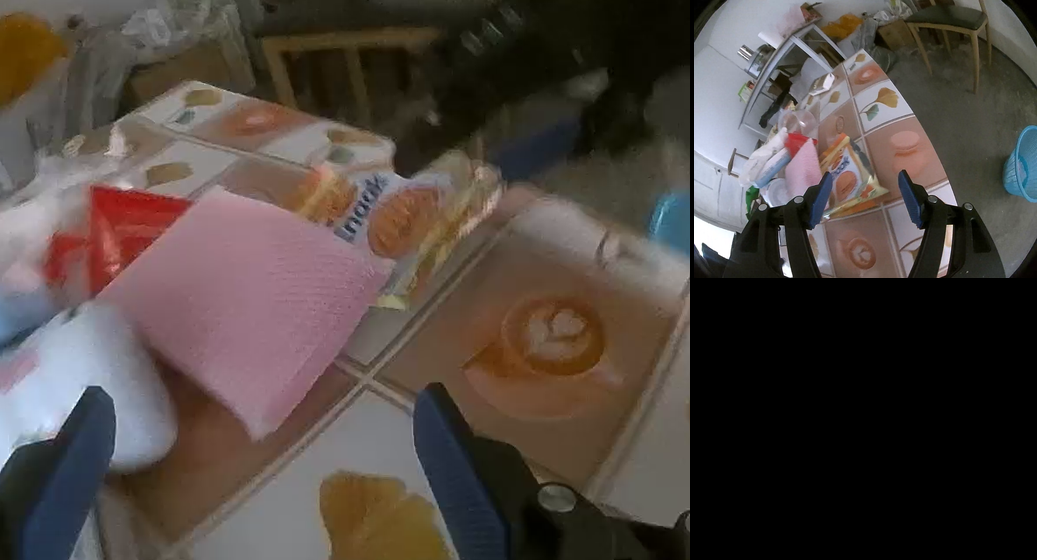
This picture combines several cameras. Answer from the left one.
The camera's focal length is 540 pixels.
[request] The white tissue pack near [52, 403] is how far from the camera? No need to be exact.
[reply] It's roughly 6 inches from the lens.
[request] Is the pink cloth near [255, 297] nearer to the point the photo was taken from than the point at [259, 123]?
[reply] Yes
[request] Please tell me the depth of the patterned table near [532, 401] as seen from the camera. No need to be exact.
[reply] It's roughly 7 inches from the lens.
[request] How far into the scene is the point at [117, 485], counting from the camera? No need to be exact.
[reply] 7 inches, roughly.
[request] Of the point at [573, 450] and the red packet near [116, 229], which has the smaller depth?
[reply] Pretty sure it's the point at [573, 450].
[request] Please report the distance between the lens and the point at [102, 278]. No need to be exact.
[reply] Depth: 10 inches.
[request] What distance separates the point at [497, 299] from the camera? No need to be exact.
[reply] Depth: 9 inches.
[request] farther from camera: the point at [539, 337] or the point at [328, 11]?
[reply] The point at [328, 11].
